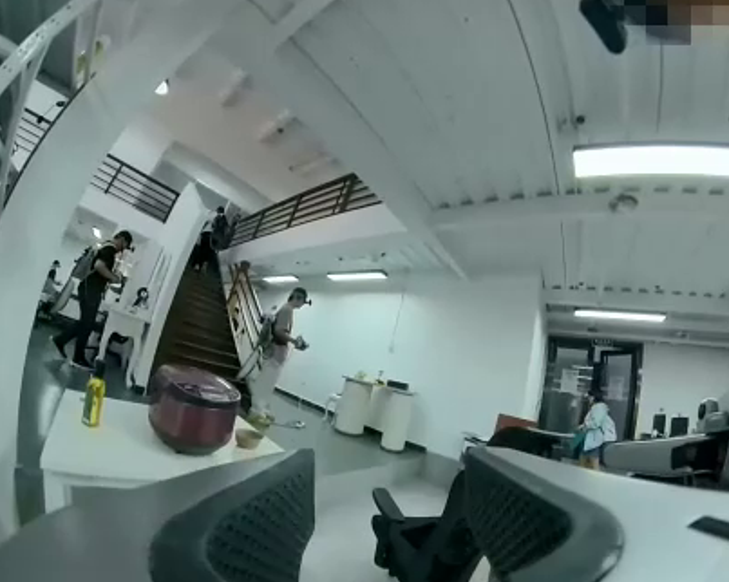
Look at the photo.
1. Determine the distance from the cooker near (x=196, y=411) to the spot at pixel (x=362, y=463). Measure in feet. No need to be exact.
7
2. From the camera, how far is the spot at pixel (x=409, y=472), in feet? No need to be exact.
9
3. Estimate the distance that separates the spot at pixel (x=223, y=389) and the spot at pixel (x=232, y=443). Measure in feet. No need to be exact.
1
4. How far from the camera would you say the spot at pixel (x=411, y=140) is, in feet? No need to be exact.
7
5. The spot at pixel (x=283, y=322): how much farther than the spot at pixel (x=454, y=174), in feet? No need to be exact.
3
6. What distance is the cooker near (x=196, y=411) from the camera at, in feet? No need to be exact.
2
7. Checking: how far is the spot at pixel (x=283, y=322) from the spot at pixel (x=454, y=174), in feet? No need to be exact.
8
